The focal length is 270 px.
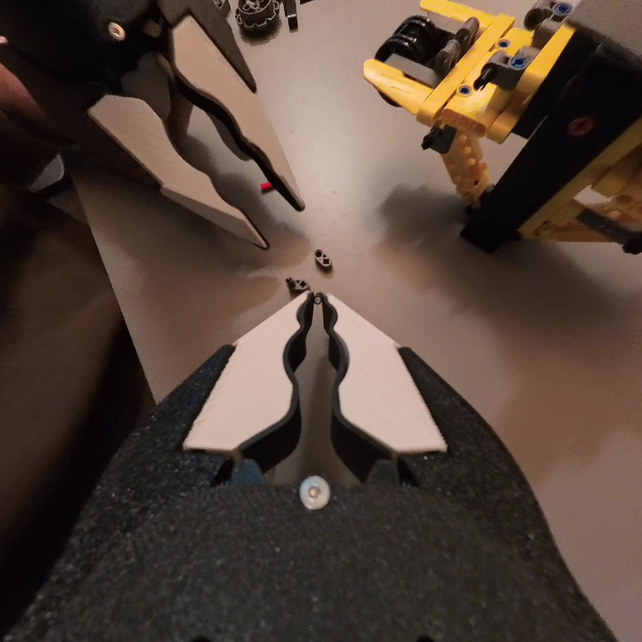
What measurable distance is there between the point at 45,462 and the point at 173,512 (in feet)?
0.614

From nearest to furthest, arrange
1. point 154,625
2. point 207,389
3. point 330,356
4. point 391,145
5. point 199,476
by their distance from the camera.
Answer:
1. point 154,625
2. point 199,476
3. point 207,389
4. point 330,356
5. point 391,145

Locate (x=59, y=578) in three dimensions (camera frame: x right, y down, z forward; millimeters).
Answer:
(-43, 43, 45)

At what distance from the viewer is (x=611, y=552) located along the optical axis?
14.3 centimetres

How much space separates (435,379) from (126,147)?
17.7cm

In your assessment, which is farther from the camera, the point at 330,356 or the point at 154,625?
the point at 330,356

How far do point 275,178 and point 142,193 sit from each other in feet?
0.451

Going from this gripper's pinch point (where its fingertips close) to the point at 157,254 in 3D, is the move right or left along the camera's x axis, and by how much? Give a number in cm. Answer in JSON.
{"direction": "left", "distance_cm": 13.0}

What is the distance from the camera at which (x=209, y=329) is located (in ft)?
0.645

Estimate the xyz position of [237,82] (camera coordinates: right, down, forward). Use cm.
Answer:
(-4.5, -13.0, 14.7)

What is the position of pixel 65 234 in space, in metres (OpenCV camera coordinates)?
(-0.222, -0.076, 0.235)

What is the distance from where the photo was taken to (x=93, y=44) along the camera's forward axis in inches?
4.73

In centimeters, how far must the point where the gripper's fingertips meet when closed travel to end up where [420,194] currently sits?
11.5

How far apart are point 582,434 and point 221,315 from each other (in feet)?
0.781

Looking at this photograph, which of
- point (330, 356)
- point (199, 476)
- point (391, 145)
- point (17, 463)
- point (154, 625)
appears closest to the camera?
point (154, 625)

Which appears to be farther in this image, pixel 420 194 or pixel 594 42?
pixel 420 194

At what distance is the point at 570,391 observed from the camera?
0.160 meters

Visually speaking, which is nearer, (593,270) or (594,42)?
(594,42)

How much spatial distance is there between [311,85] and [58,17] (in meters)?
0.168

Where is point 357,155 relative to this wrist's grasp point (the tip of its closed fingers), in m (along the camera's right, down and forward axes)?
(0.029, -0.113, 0.056)

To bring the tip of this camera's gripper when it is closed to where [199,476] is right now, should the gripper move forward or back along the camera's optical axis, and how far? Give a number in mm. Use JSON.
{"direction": "back", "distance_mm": 95}

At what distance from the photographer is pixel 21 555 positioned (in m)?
0.159

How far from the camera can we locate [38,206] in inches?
9.50

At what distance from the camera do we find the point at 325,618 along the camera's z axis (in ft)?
0.125

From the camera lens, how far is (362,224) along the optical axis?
19.8 cm

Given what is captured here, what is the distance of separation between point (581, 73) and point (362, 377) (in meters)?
0.122

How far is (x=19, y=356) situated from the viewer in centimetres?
16.9
